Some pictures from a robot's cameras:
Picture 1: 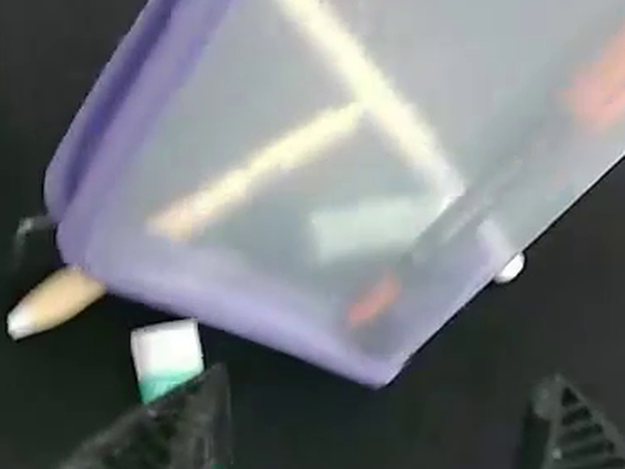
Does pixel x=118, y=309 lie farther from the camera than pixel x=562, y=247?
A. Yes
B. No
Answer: B
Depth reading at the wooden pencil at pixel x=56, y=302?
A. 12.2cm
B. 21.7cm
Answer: B
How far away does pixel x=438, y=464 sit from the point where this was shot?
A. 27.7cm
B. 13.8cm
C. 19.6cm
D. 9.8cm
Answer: A
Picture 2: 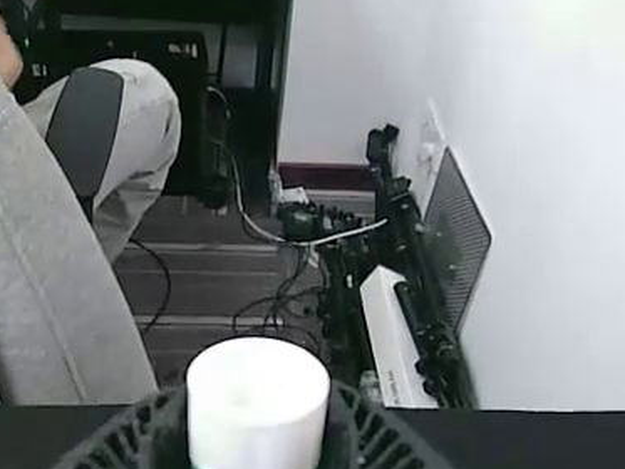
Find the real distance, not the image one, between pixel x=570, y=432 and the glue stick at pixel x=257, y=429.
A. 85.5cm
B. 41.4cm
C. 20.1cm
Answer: B
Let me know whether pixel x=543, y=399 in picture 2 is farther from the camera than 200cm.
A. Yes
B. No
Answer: B
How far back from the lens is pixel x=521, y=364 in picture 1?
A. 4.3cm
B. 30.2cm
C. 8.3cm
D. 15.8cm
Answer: B
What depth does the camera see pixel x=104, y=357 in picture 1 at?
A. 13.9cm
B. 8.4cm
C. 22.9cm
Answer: C
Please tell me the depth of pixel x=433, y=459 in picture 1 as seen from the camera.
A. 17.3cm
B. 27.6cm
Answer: B
